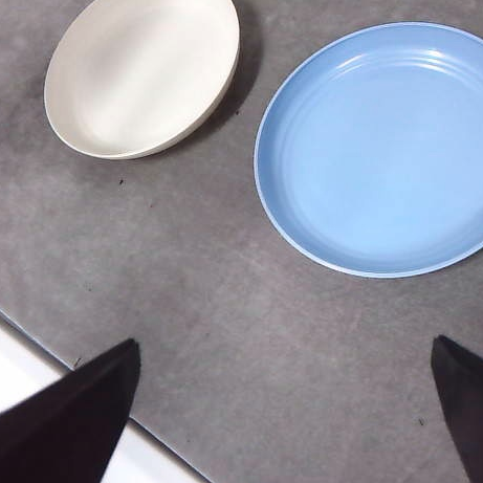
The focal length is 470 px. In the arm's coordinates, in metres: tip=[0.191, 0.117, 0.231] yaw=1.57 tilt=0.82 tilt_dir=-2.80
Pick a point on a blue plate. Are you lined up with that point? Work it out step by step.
Blue plate: pixel (399, 149)
Going straight down, the gripper lands at: (391, 402)
Offset right in the image ≈ 0.021 m
Offset up in the image ≈ 0.179 m
Image right, in the arm's axes = (cos(yaw), sin(yaw)) = (cos(1.57), sin(1.57)) = (0.001, 1.000)
Image up, in the arm's axes = (-sin(yaw), cos(yaw)) = (-1.000, 0.001)
Move = offset right × image right + offset up × image up = 0.021 × (0.001, 1.000) + 0.179 × (-1.000, 0.001) = (-0.179, 0.021) m
Goal = tip + move = (0.191, 0.117) + (-0.179, 0.021) = (0.012, 0.138) m
Length of the move = √((-0.179)² + 0.021²) = 0.180 m
Lined up (within 0.02 m)? 0.180 ≥ 0.02, so no
